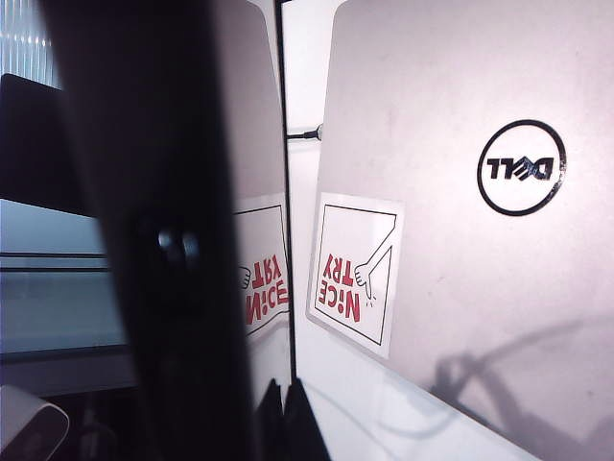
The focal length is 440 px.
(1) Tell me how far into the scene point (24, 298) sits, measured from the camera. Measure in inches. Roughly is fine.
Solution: 117
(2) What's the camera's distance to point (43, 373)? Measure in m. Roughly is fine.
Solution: 2.71
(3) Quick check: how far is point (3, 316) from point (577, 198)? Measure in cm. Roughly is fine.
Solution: 346
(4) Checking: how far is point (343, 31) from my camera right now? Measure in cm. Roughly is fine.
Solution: 30
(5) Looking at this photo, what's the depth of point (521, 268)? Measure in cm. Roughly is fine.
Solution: 18
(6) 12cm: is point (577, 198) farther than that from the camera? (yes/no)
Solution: yes
